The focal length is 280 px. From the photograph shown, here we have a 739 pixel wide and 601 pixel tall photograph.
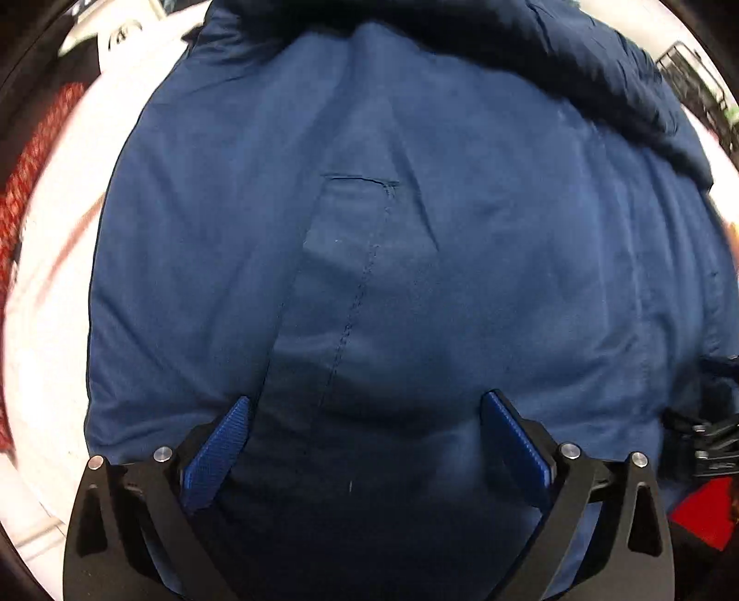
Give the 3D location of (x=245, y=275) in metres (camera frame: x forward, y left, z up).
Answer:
(0.112, 0.052, 0.015)

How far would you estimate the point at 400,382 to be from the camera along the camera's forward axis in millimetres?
112

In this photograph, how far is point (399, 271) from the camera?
0.379ft

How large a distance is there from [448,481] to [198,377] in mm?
120

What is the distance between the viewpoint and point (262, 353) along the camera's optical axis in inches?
4.35

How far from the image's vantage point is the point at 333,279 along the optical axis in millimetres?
114

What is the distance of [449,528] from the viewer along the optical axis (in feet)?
0.342

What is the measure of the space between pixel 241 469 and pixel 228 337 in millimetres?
60

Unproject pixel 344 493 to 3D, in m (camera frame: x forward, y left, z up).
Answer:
(0.106, 0.010, -0.079)

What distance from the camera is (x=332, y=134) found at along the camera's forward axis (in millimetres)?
119

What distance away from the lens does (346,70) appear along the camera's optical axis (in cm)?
12.1

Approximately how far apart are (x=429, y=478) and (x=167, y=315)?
13.9cm

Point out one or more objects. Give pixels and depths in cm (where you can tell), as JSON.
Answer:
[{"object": "pale pink cover", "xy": [46, 287]}, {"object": "large navy blue garment", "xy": [416, 259], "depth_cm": 11.6}, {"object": "red patterned cloth", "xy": [28, 185]}]

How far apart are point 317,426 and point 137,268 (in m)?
0.117

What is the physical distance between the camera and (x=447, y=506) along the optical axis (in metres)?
0.106
